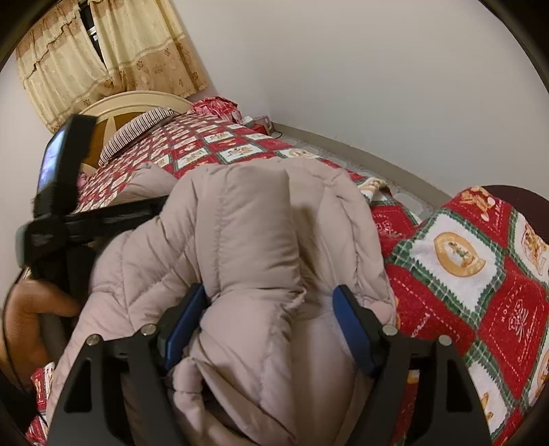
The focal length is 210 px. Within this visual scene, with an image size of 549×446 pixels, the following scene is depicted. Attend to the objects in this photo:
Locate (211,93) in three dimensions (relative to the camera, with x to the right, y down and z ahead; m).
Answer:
(-0.499, -1.232, 1.498)

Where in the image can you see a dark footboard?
(515, 199)

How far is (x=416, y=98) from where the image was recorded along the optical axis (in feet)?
1.996

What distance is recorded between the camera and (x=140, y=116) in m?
1.110

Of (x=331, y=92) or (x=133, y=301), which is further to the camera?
(x=331, y=92)

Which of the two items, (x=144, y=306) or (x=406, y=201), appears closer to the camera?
(x=144, y=306)

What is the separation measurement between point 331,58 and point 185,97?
1.208 m

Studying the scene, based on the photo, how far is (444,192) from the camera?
0.772 meters

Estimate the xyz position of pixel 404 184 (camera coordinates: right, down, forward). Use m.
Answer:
(0.787, -0.287, 1.009)

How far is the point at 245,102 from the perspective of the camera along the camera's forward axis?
1681 mm

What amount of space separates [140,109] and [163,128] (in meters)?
0.528

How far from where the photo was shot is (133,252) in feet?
0.348

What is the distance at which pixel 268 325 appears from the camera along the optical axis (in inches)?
3.11

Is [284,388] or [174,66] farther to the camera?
[174,66]

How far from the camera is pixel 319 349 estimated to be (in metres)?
0.083

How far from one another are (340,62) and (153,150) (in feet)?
3.412

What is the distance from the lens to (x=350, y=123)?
3.596 feet

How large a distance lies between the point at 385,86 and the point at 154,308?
1.147 m
